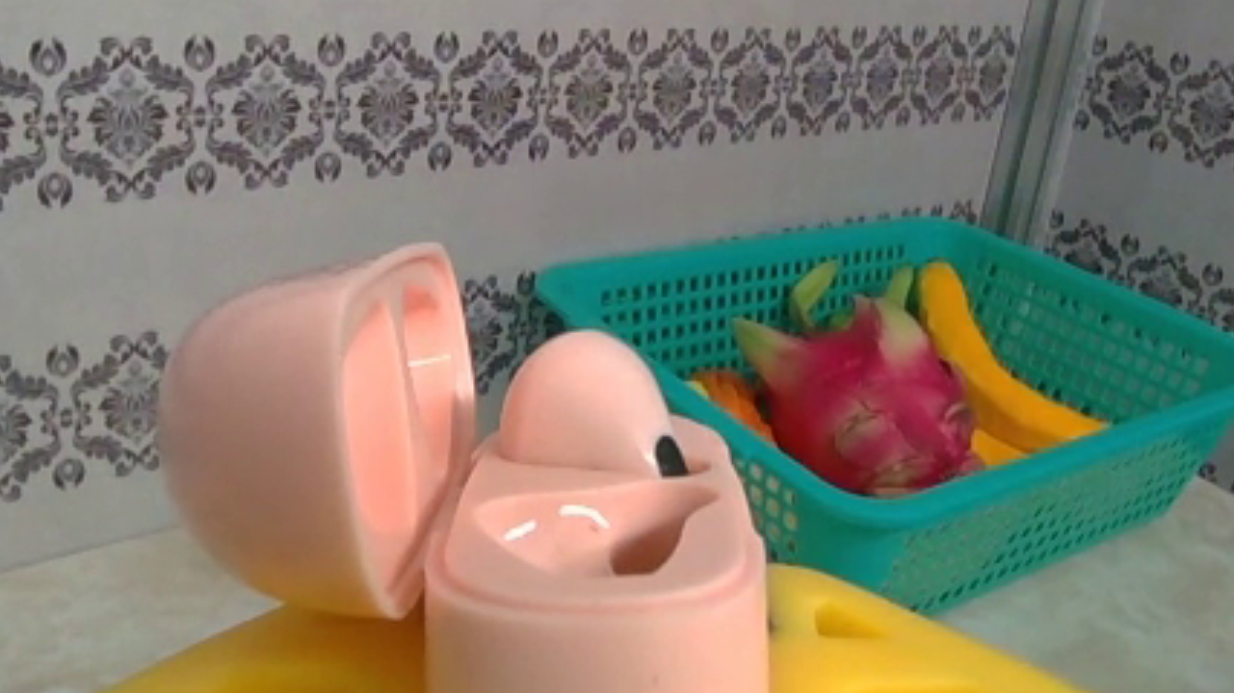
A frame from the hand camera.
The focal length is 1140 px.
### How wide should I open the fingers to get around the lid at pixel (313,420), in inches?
The lid at pixel (313,420): about 0.8 in.

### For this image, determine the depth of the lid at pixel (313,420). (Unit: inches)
2.4 in.

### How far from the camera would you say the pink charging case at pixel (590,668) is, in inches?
Roughly 2.3 in from the viewpoint.

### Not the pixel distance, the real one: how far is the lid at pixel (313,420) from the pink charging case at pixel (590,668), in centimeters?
Estimated: 2.0 cm.

